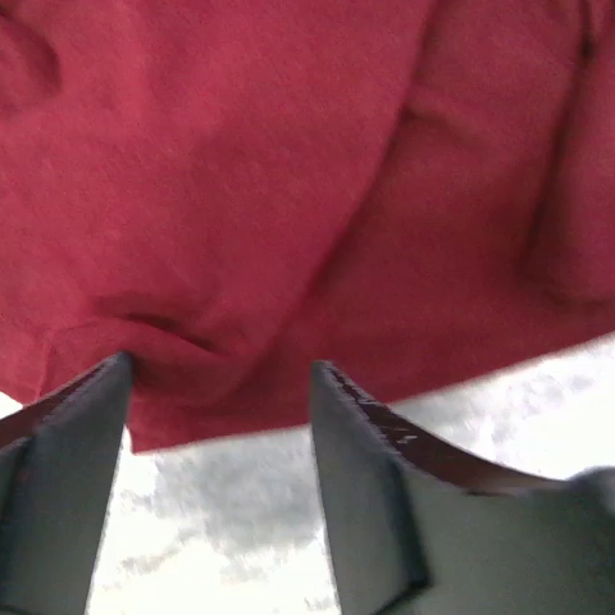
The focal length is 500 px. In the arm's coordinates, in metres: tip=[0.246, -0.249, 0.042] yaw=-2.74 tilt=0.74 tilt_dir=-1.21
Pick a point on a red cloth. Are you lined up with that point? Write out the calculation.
Red cloth: at (235, 192)
Where the gripper would land if lowered straight down: (218, 357)
Error right in the picture ≈ 0.004 m
Error up in the picture ≈ 0.051 m
Picture right, in the arm's axes = (cos(yaw), sin(yaw)) = (cos(-2.74), sin(-2.74)) = (-0.920, -0.391)
Picture up, in the arm's axes = (-sin(yaw), cos(yaw)) = (0.391, -0.920)
Move = error right × picture right + error up × picture up = 0.004 × (-0.920, -0.391) + 0.051 × (0.391, -0.920) = (0.016, -0.048) m
Goal = tip + move = (0.246, -0.249) + (0.016, -0.048) = (0.262, -0.297) m
Distance to move = √(0.016² + (-0.048)²) = 0.051 m
Lined up (within 0.02 m)? 0.051 ≥ 0.02, so no
